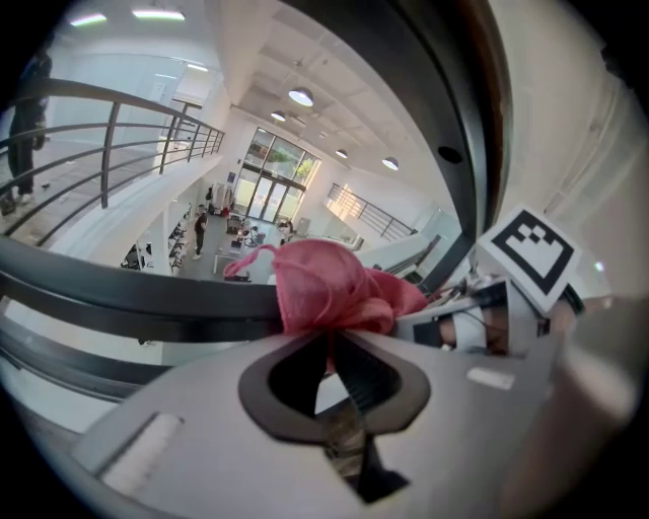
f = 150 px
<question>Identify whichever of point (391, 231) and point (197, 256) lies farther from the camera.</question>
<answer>Point (391, 231)</answer>
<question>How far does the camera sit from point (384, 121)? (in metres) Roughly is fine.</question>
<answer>3.5 m</answer>
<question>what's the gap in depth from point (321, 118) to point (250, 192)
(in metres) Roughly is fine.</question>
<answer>1.6 m</answer>
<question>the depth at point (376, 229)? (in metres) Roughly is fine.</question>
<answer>5.4 m</answer>
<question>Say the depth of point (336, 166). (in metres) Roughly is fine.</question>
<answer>7.2 m</answer>
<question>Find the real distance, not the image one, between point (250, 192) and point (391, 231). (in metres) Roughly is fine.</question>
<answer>6.2 m</answer>
